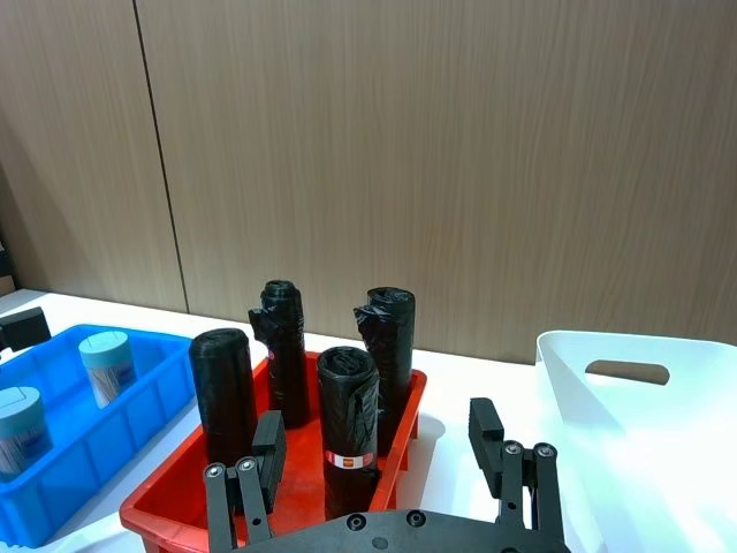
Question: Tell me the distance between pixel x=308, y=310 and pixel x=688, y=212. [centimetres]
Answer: About 49.7 cm.

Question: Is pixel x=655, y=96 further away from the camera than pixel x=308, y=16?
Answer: No.

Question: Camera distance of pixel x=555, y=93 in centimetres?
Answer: About 48.7 cm.

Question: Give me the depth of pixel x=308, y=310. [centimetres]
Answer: About 68.9 cm.

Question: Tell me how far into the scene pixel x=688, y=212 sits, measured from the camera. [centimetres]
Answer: About 48.7 cm.

